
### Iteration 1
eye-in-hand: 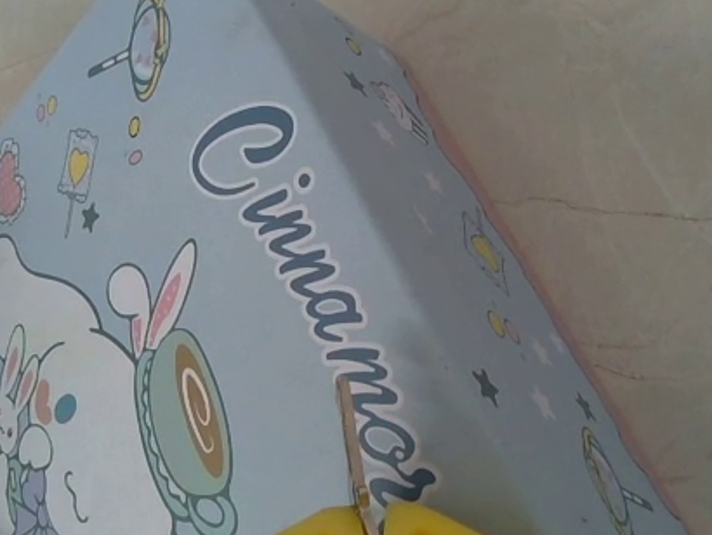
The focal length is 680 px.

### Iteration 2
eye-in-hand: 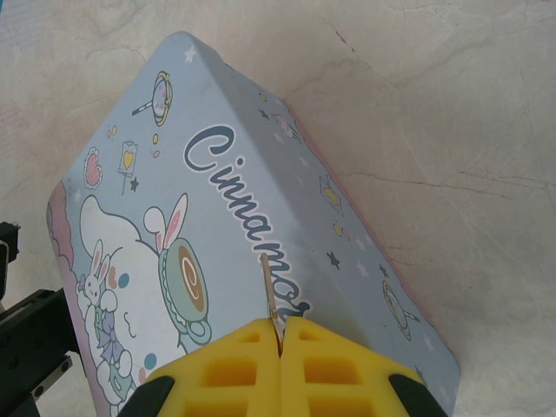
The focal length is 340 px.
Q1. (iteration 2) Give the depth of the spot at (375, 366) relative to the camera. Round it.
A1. The spot at (375, 366) sits about 0.07 meters away.


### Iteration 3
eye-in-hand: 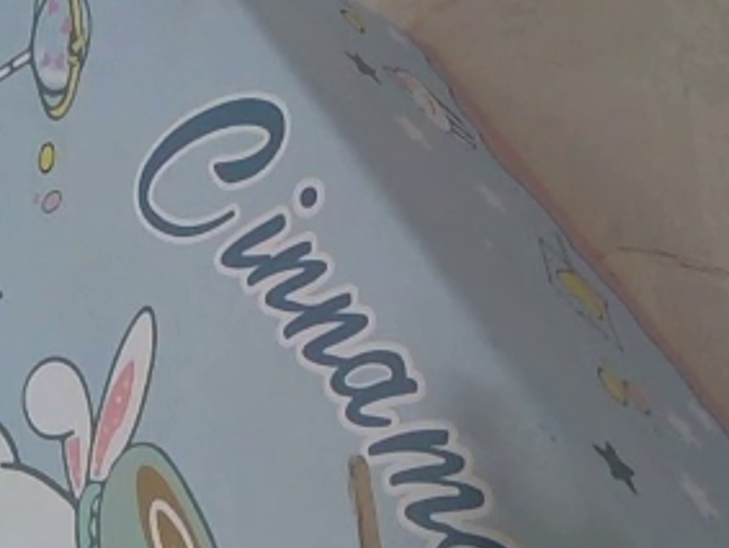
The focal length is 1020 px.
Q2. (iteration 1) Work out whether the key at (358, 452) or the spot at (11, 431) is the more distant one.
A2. The spot at (11, 431) is deeper.

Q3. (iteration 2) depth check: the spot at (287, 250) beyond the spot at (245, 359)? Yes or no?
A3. Yes


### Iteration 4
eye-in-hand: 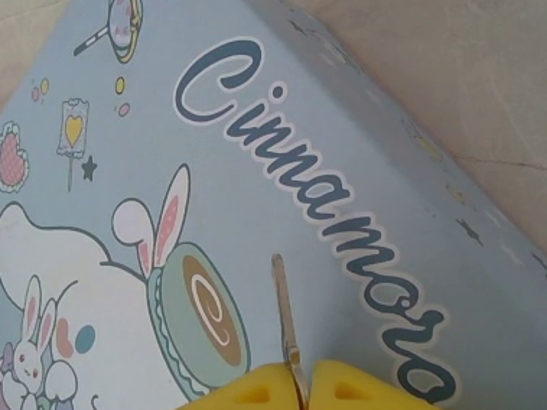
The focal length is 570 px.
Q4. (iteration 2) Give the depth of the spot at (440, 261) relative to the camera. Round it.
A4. Depth: 0.15 meters.

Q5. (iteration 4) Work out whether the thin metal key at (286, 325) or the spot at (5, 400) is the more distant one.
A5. The spot at (5, 400) is further away.

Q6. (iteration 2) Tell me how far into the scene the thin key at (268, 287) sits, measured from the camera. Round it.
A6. Looks like 0.10 meters.

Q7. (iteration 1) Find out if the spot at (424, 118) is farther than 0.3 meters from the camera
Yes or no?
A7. No

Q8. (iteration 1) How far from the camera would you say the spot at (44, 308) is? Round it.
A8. 0.15 meters.

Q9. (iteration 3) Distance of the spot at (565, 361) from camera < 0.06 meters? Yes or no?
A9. No

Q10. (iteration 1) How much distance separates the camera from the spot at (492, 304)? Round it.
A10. Roughly 0.13 meters.

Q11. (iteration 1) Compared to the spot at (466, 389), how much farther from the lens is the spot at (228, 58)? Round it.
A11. It's 0.03 meters deeper.

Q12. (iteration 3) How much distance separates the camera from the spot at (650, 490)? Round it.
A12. The depth is 0.10 meters.

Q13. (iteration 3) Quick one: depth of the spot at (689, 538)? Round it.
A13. I'd estimate 0.10 meters.

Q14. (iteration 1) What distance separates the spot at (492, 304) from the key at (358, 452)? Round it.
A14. 0.05 meters or so.

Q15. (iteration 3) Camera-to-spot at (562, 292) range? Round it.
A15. Its depth is about 0.14 meters.

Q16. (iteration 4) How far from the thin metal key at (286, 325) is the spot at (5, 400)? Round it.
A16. ~0.10 meters

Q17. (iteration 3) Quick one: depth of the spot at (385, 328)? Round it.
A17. I'd say 0.10 meters.

